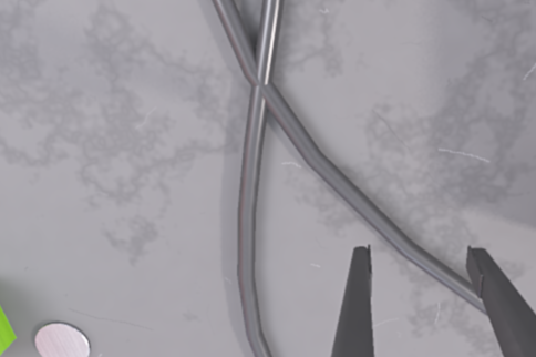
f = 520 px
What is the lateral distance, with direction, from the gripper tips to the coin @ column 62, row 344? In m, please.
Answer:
About 0.138 m left.
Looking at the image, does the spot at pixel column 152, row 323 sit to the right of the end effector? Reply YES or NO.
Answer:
NO.
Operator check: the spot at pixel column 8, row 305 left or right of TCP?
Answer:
Should be left.
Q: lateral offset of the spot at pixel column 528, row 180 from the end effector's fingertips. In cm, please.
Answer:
4.7 cm right to line up with the spot at pixel column 528, row 180.
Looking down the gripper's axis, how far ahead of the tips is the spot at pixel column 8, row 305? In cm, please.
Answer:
6.1 cm ahead.
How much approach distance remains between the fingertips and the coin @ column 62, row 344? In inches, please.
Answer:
2.3 in ahead.
